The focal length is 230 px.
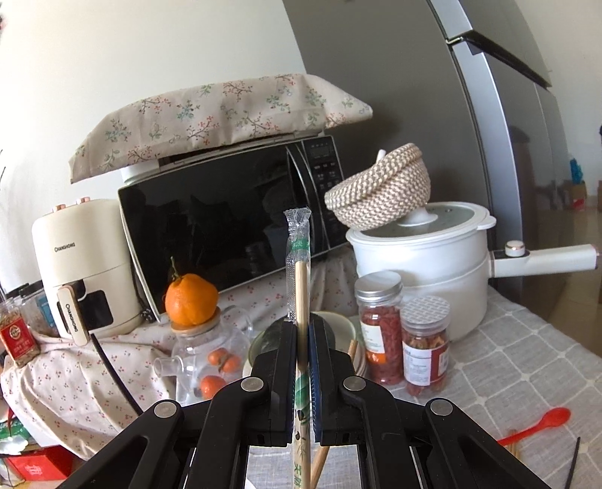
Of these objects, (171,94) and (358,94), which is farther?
(358,94)

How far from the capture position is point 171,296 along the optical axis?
1.147 feet

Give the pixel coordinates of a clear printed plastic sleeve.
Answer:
(299, 271)

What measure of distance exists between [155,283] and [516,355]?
0.594 m

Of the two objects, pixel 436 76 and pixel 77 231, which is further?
pixel 436 76

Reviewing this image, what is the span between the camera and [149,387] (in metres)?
0.443

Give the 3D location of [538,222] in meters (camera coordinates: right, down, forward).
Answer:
(0.571, -0.074, 0.481)

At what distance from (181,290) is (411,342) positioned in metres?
0.295

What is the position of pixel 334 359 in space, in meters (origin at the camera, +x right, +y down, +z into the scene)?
(0.012, 0.039, 0.094)

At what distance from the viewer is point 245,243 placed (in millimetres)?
523

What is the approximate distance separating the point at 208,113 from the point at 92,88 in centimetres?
55.8

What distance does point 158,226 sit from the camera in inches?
17.24

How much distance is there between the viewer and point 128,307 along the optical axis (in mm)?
492

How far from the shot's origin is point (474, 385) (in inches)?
10.64

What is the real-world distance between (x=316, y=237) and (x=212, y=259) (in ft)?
0.708

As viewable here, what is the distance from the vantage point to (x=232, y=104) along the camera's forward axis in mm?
447

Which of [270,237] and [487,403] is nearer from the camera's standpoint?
[487,403]

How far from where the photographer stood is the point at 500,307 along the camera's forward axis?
15.43 inches
